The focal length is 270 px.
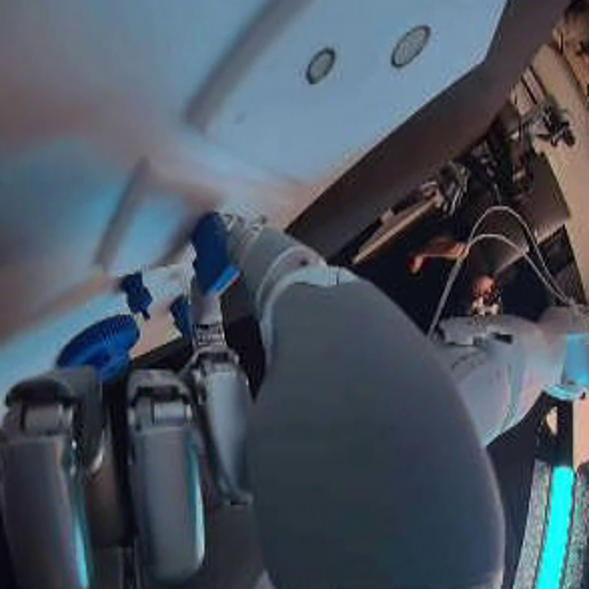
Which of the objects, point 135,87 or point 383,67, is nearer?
point 135,87

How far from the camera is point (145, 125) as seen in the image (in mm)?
68

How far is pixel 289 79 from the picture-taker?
0.280 ft

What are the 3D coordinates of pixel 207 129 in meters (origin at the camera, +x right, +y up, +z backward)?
(-0.028, 0.045, -0.083)

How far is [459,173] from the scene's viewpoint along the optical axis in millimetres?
1105

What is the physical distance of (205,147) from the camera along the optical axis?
0.09 m

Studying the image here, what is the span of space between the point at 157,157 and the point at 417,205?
1.58m

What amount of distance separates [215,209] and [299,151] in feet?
0.16

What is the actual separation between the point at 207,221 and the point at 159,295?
0.269 feet

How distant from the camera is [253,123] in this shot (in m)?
0.09

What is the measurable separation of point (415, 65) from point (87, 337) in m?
0.22

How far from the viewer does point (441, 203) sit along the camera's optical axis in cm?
141.9

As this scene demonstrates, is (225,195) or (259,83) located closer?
(259,83)

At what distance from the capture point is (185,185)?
100mm

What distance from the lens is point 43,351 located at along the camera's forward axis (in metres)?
0.11

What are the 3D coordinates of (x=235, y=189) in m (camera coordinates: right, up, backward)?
(-0.028, 0.041, -0.126)

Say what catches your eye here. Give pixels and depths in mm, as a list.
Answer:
- gear (99,345): 138 mm

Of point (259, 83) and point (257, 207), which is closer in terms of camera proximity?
point (259, 83)
